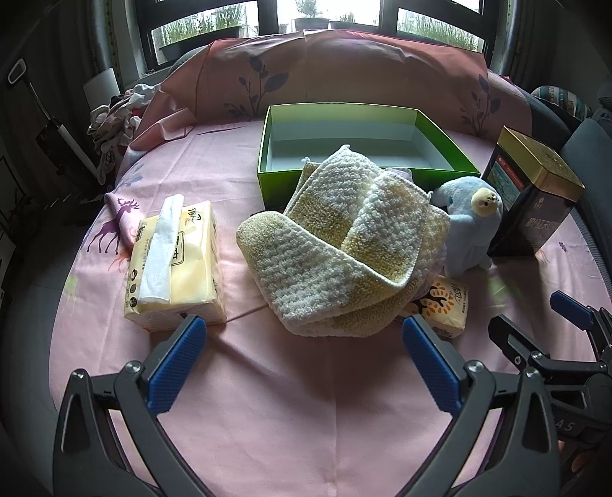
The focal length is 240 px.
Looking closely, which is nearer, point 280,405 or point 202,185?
point 280,405

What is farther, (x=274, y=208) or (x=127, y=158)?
(x=127, y=158)

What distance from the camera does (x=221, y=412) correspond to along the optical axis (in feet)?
0.489

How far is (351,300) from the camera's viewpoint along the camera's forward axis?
0.458 ft

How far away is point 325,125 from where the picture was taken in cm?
36.5

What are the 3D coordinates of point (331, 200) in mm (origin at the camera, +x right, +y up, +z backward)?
(18, 35, -164)

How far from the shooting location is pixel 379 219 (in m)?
0.149

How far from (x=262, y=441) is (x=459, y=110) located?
729mm

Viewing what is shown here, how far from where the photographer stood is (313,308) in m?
0.144

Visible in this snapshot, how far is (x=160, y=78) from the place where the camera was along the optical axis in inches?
18.67

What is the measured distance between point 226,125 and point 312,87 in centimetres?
21.5

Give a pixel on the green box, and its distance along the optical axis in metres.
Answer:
(275, 180), 0.224 metres

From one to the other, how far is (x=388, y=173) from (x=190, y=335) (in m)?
0.165

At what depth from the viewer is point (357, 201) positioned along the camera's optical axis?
0.528ft

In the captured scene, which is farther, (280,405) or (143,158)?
(143,158)

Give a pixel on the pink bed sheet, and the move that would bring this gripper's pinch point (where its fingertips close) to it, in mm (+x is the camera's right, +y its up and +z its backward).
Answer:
(298, 401), offset (-6, -85, -27)

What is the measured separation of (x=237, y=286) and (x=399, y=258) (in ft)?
0.508

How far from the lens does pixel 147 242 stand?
18.7cm

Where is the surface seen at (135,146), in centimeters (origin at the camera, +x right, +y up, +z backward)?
(-38.8, 23.4, -38.9)
